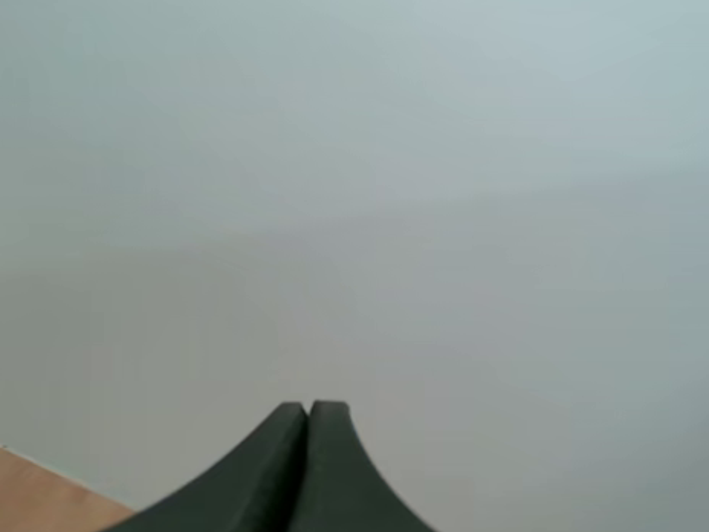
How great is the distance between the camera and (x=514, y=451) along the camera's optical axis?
0.468m

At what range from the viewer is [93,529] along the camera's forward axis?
45.6 centimetres

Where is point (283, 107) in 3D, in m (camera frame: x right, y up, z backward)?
(-0.049, 0.110, -0.413)

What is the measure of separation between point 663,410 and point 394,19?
1.180 feet

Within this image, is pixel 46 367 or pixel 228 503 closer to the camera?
pixel 228 503

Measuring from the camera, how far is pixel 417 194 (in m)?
0.425

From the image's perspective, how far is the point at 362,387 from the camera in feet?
1.515

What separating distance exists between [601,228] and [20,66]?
0.427m

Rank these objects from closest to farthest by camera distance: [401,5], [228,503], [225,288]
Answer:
1. [228,503]
2. [401,5]
3. [225,288]

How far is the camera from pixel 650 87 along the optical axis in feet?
1.323

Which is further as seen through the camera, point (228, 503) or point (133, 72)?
point (133, 72)

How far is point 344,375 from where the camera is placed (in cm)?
46.0

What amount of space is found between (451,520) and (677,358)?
22.3cm

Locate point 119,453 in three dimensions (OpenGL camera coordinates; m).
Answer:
(-0.190, -0.152, -0.486)

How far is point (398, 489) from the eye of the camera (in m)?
0.481

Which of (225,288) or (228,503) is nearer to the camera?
(228,503)

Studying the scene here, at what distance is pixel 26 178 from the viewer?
1.433 feet

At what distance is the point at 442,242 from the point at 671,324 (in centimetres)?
18.8

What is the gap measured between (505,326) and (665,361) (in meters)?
0.130

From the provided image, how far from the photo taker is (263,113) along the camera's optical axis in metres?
0.415

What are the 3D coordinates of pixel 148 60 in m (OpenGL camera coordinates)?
(-0.141, 0.141, -0.411)

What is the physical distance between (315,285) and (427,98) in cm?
15.6

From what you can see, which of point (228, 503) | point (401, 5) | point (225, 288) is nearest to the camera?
point (228, 503)
